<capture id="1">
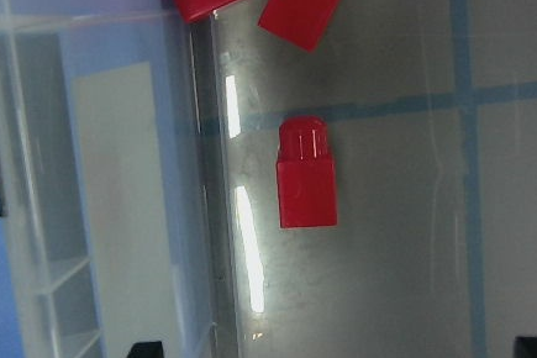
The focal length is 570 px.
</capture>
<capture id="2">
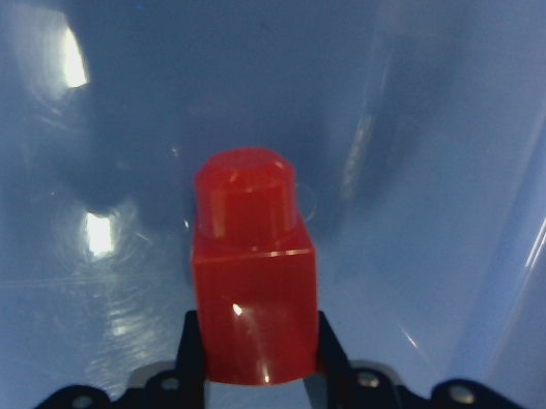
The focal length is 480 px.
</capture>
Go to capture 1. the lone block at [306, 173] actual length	5.8 centimetres
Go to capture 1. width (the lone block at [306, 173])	3.1 centimetres
